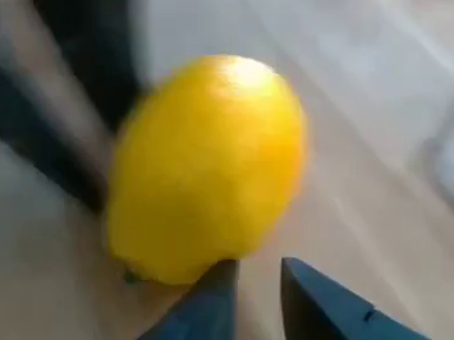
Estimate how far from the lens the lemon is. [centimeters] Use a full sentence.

The camera's distance to the lemon comes out to 10.2 cm.

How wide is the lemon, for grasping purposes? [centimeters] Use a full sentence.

In reality, the lemon is 6.7 cm wide.

